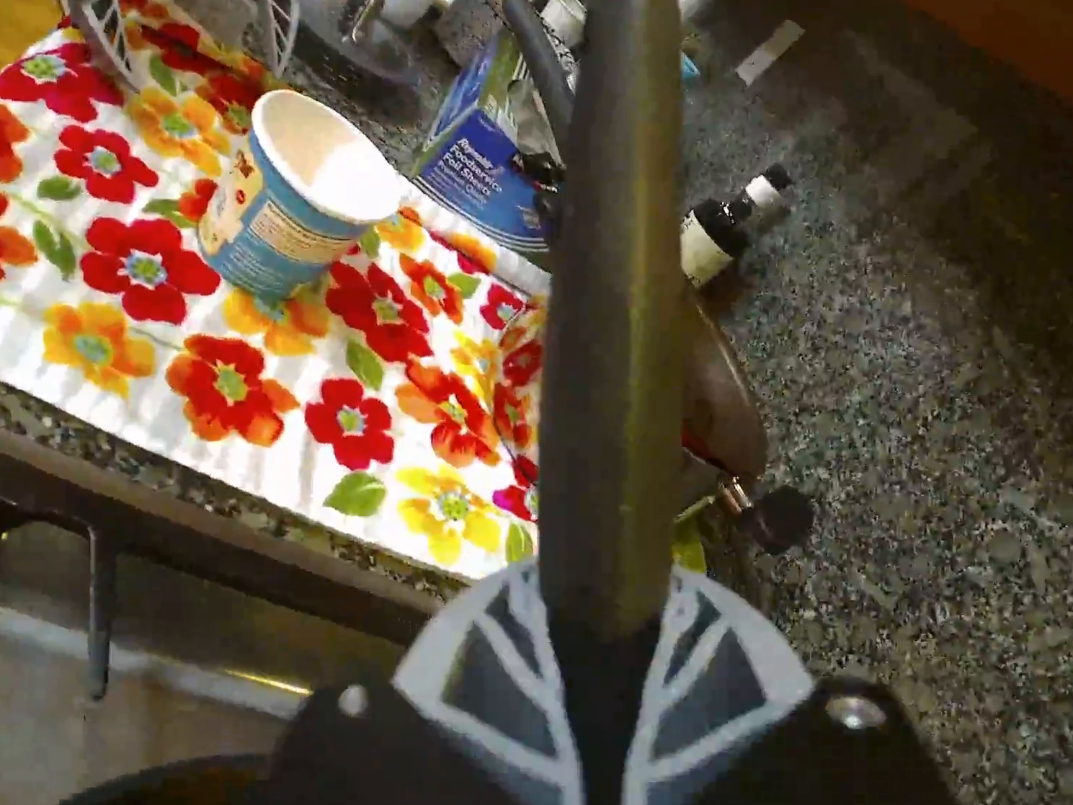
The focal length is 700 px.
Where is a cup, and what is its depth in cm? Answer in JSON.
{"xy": [276, 241], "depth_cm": 35.2}
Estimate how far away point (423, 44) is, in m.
0.831
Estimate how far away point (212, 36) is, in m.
0.469
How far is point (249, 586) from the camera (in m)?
0.252
